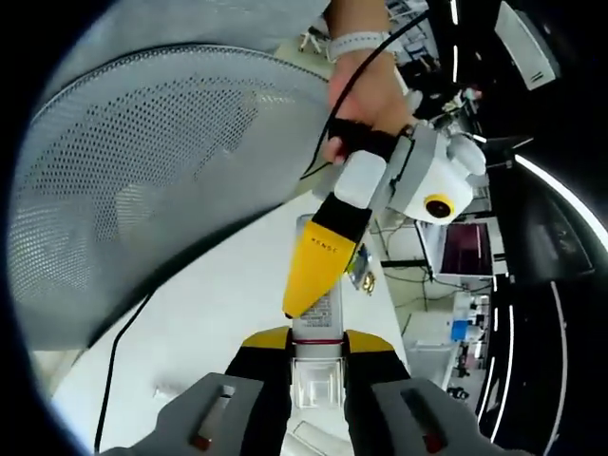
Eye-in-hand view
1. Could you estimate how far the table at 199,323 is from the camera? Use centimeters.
Close to 22.8 centimeters.
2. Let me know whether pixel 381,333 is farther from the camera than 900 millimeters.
no
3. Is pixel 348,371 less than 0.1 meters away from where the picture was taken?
yes
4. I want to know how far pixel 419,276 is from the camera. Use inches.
Approximately 125.9 inches.
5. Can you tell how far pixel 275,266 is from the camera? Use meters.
Close to 0.333 meters.
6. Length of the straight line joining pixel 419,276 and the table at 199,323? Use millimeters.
They're about 3616 millimeters apart.
